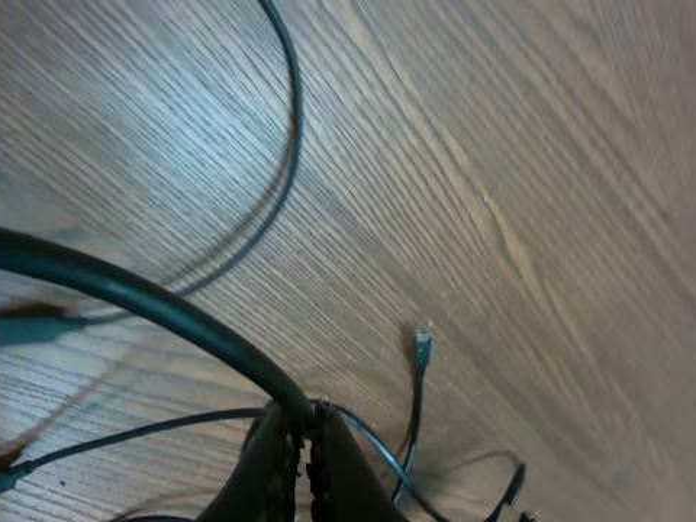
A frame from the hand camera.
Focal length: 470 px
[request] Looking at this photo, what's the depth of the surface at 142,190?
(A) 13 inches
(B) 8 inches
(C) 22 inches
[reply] (B)
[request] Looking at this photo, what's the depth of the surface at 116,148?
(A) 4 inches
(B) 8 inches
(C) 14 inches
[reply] (B)
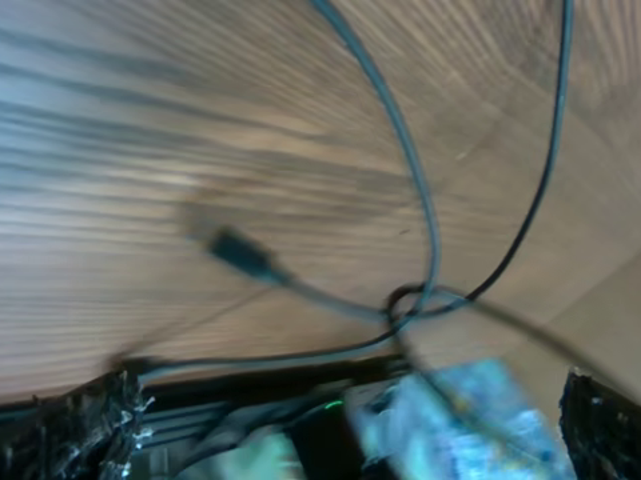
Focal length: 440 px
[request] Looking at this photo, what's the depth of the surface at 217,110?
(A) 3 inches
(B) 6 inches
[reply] (B)
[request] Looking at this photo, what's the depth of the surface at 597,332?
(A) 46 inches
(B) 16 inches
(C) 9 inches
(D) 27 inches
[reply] (D)
